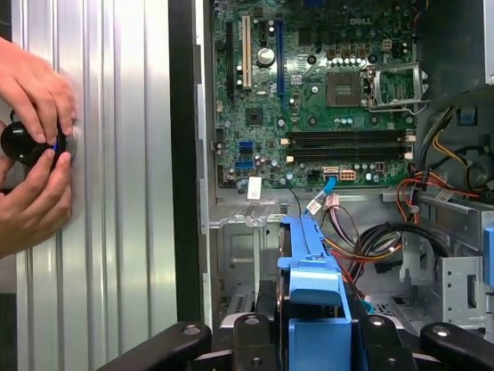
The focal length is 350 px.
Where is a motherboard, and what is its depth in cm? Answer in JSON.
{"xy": [318, 78], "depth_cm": 43.3}
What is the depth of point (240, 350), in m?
0.09
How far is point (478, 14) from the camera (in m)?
0.30
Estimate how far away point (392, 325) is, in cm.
10.8
